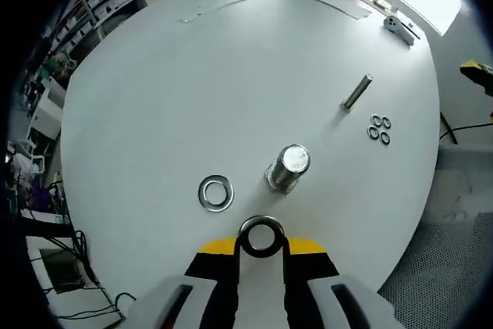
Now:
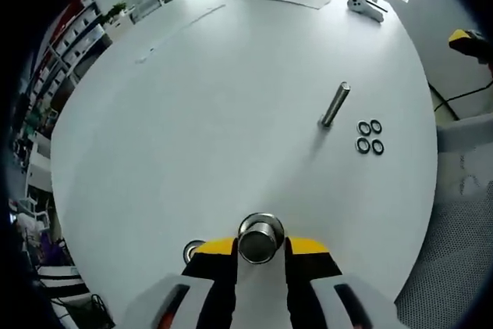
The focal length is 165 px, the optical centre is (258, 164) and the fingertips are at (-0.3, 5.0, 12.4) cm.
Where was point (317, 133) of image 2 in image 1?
[338, 113]
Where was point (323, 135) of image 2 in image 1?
[342, 116]
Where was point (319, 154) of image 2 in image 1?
[335, 132]
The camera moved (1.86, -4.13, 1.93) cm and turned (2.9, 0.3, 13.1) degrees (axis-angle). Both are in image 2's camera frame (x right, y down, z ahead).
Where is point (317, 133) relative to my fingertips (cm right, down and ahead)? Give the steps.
Match in image 1: (338, 113)
Lens distortion: too large to triangulate
Depth by eye ≈ 16.1 cm
Right of the camera ≈ 6.1 cm
Down from the camera ≈ -3.2 cm
From the fingertips = (right, down, depth) − fingertips = (6.1, -3.2, 16.1) − (-0.3, 5.0, 12.4) = (6.4, -8.2, 3.7) cm
Between the fingers? no
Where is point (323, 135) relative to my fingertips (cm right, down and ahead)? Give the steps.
Match in image 1: (342, 116)
Lens distortion: too large to triangulate
Depth by eye ≈ 16.0 cm
Right of the camera ≈ 6.7 cm
Down from the camera ≈ -3.0 cm
From the fingertips = (right, down, depth) − fingertips = (6.7, -3.0, 16.0) − (-0.3, 5.0, 12.4) = (7.0, -8.0, 3.6) cm
Between the fingers? no
